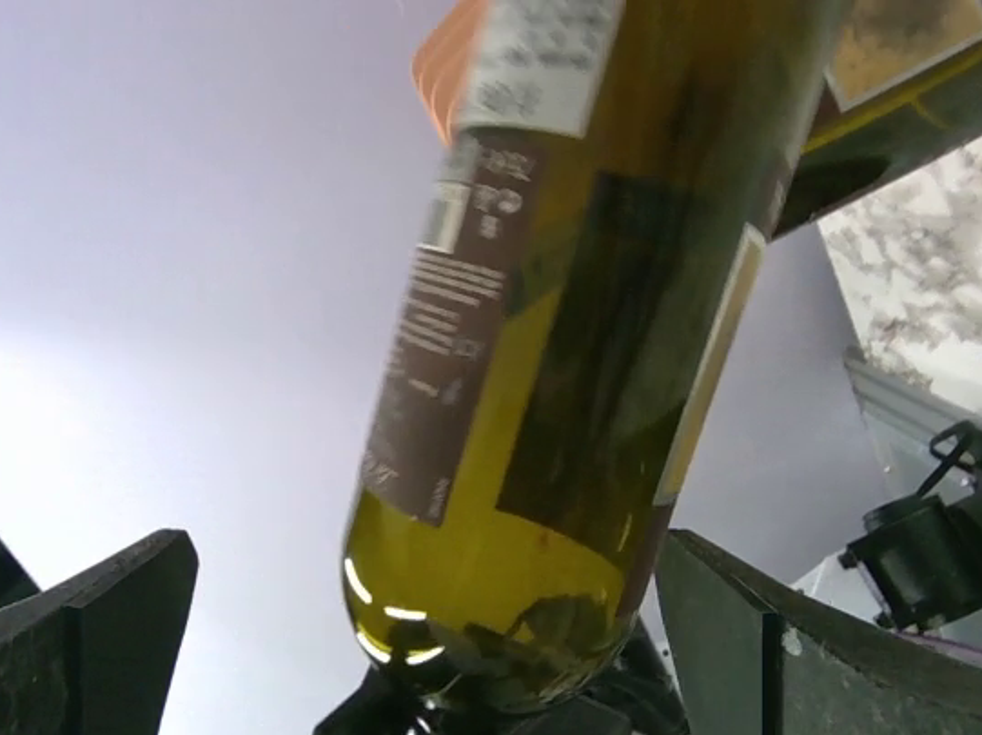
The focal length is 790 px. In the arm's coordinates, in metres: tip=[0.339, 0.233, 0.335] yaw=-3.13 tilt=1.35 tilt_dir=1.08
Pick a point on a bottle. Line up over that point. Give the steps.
Bottle: pixel (507, 617)
Spot straight below the gripper: (471, 521)
Gap right in the image: about 0.018 m
Gap up in the image: about 0.006 m (measured parallel to the ground, though from here the point appears below the landing spot)
Image right, in the arm's axes = (cos(yaw), sin(yaw)) = (cos(-3.13), sin(-3.13)) = (-1.000, -0.012)
Image up, in the arm's axes = (-sin(yaw), cos(yaw)) = (0.012, -1.000)
Move = gap right * image right + gap up * image up = 0.018 * (-1.000, -0.012) + 0.006 * (0.012, -1.000) = (-0.018, -0.006) m
Goal = tip + move = (0.339, 0.233) + (-0.018, -0.006) = (0.321, 0.227) m
Distance to move = sqrt((-0.018)^2 + (-0.006)^2) = 0.019 m
Lined up before the move (within 0.02 m)? 0.019 < 0.02, so yes
